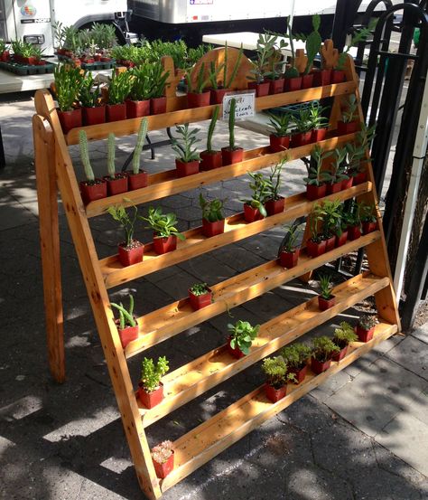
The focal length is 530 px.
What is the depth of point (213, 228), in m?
2.69
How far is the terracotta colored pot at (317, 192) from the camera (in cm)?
312.5
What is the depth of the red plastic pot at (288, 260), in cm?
305.3
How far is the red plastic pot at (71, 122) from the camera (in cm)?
222.9
